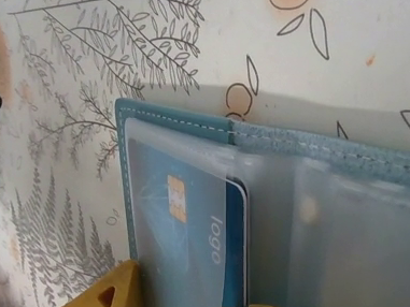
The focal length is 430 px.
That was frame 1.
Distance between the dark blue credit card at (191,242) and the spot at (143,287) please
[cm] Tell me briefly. Approximately 3.9 cm.
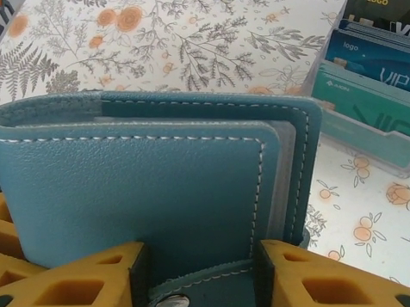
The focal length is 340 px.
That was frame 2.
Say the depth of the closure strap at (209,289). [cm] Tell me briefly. 9.6 cm, roughly.
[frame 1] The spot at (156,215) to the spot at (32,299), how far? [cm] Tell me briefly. Looks like 19.7 cm.
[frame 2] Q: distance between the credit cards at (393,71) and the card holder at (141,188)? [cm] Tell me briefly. Roughly 25.3 cm in a straight line.
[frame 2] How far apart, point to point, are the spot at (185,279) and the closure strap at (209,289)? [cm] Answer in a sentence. It comes to 0.9 cm.
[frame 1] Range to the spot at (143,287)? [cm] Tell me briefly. Around 14.1 cm.
